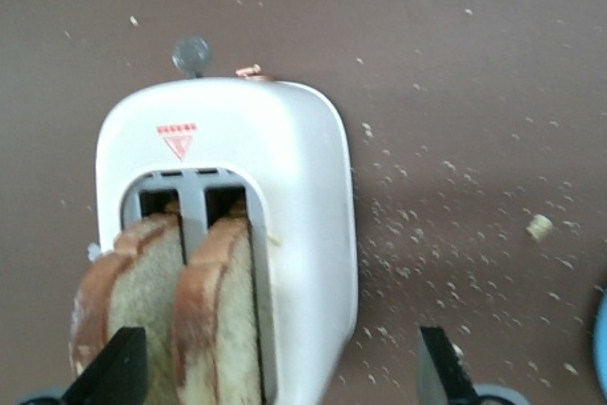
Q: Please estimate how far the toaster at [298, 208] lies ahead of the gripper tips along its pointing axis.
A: roughly 4.8in
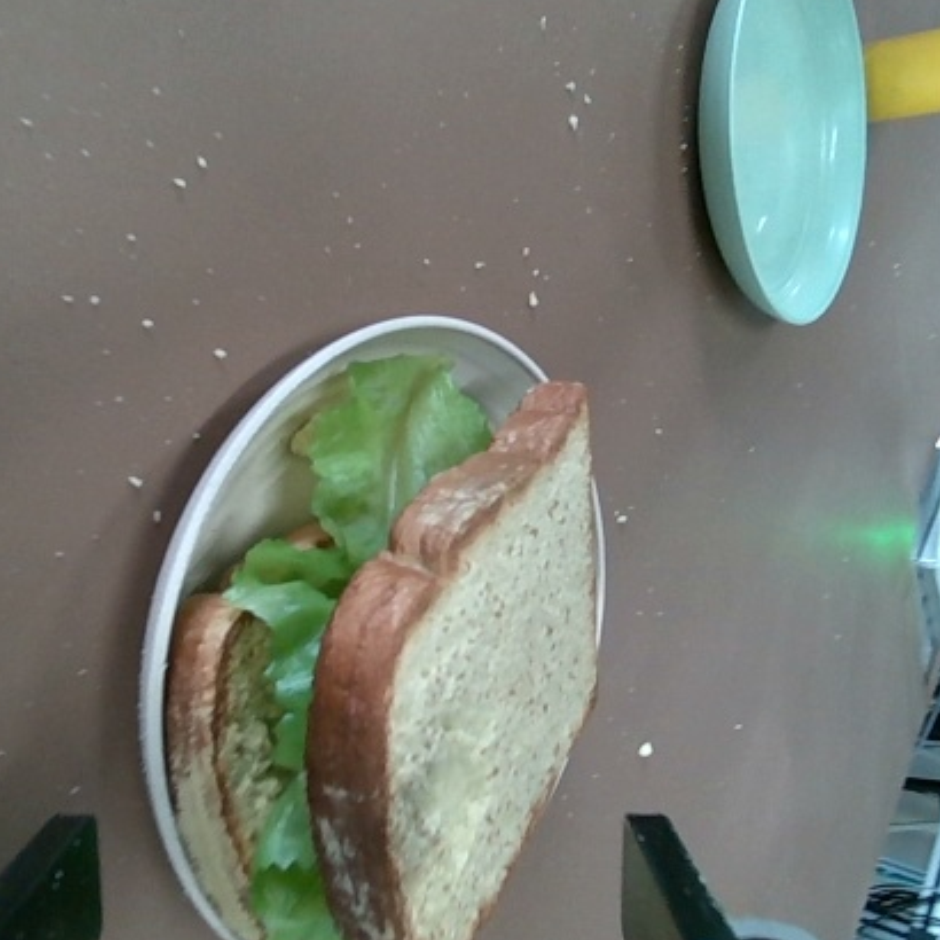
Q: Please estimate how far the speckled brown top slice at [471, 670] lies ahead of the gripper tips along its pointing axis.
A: roughly 1.6in
